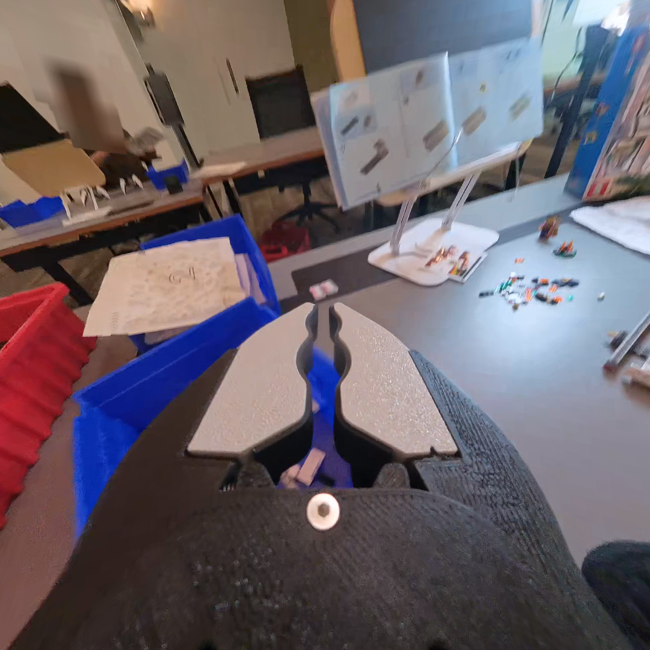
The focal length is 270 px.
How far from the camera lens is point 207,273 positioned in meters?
0.452

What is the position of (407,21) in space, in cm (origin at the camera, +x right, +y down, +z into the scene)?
(9.7, -35.7, 32.1)

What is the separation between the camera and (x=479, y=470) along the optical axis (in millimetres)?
60

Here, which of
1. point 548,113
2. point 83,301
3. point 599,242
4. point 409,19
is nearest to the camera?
point 409,19

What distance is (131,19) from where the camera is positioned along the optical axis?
3.771 m

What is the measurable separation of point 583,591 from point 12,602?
0.423m

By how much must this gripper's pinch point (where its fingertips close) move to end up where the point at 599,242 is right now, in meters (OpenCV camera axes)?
(0.478, -0.135, 0.331)

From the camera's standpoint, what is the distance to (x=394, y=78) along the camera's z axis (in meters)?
0.323

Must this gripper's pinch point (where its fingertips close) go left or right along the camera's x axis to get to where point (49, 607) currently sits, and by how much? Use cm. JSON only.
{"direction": "left", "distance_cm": 4.2}

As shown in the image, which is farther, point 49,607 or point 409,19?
point 409,19

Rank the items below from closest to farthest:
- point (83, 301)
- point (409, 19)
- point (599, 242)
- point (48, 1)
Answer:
point (409, 19) → point (599, 242) → point (83, 301) → point (48, 1)

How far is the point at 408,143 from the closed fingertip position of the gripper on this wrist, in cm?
32.8

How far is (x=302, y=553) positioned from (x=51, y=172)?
81.48 inches

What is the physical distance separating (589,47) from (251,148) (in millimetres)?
1712

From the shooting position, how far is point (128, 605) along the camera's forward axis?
3.9 centimetres

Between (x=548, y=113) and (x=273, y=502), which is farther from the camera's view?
(x=548, y=113)

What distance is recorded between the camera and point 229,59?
424.8 centimetres

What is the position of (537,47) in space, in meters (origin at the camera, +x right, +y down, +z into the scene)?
(0.310, -0.405, 0.398)

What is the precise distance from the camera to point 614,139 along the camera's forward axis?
509 mm

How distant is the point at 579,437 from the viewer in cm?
26.4

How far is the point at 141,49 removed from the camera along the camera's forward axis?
408.4 centimetres

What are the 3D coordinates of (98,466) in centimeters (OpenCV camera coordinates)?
(-19.4, 12.2, 23.4)

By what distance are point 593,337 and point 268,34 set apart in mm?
6111

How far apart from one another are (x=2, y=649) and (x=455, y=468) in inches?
15.83

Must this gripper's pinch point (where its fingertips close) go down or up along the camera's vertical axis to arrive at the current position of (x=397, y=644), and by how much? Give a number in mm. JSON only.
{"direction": "down", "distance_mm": 52}

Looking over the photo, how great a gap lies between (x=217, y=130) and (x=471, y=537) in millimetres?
6036

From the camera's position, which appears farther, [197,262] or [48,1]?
[48,1]
